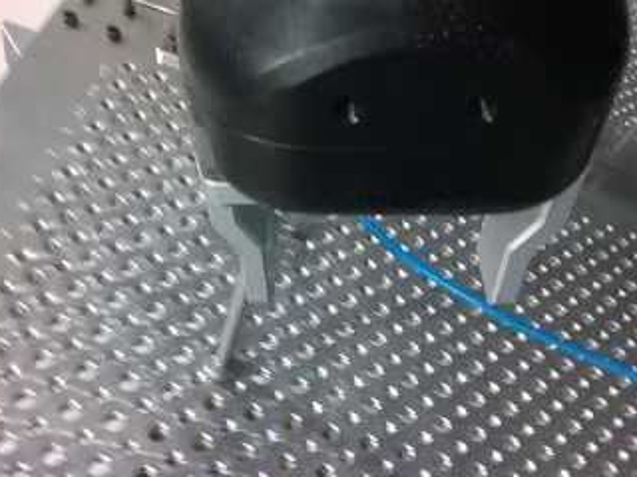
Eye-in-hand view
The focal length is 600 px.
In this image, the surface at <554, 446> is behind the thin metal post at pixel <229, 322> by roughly 0.062 metres.
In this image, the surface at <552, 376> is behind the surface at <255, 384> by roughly 0.055 metres.
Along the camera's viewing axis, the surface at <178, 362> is 0.302 metres out.
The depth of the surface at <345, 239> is 0.376 metres.
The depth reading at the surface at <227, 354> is 0.292 metres.
